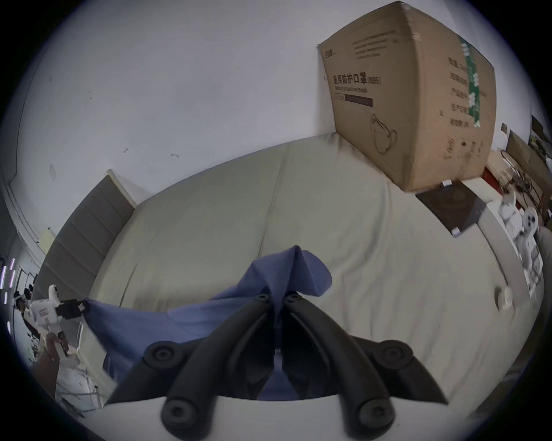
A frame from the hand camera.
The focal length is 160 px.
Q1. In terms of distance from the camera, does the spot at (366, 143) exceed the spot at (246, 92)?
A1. no

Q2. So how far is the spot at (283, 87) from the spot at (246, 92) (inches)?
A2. 7.3

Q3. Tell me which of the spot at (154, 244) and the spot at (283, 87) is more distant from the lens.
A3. spot at (283, 87)

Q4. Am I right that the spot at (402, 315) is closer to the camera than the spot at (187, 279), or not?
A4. yes

